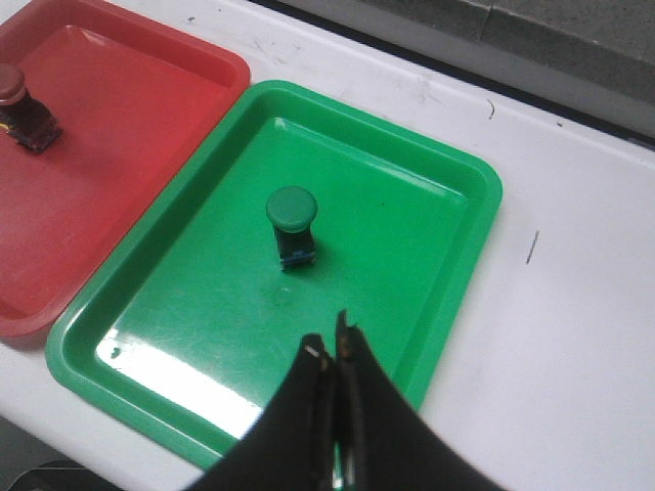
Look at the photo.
**Is the green button more than 6 cm wide, edge to edge? (yes/no)**
No.

